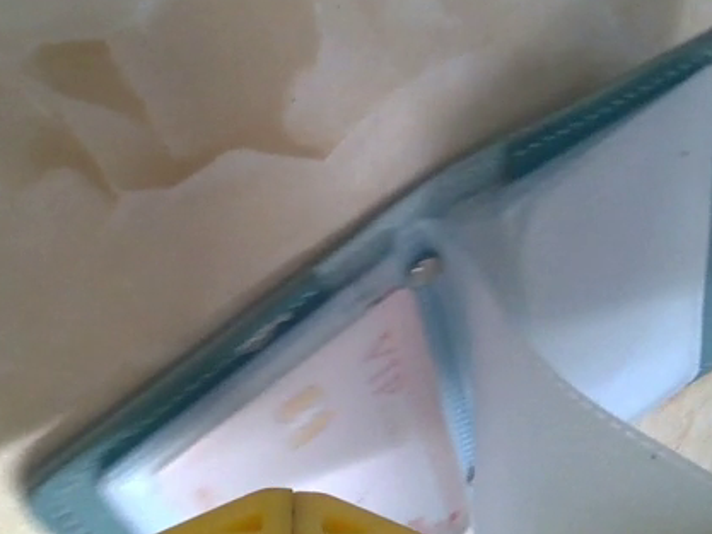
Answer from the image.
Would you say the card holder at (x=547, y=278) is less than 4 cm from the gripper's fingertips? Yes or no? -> no
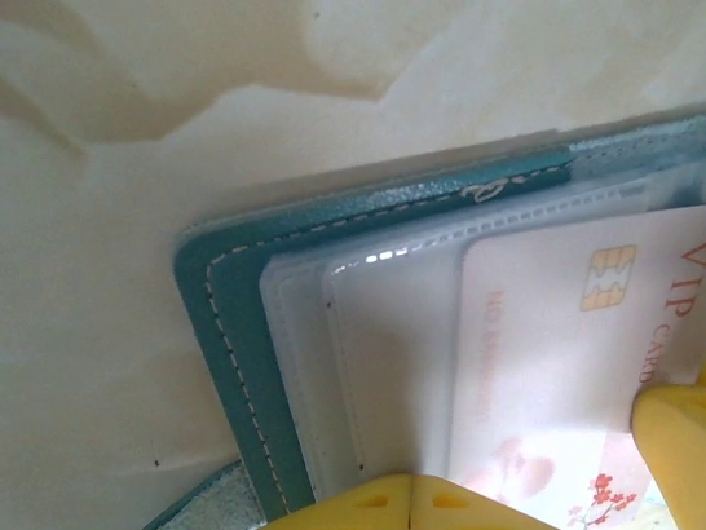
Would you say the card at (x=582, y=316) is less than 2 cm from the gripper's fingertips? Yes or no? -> no
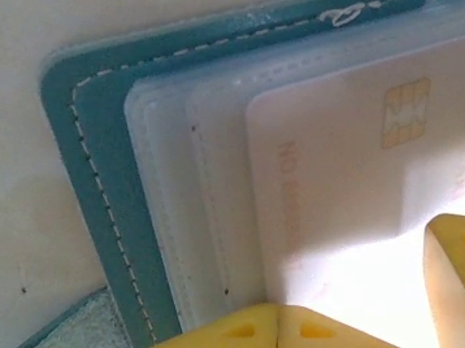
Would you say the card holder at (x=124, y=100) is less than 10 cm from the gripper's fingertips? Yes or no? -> yes
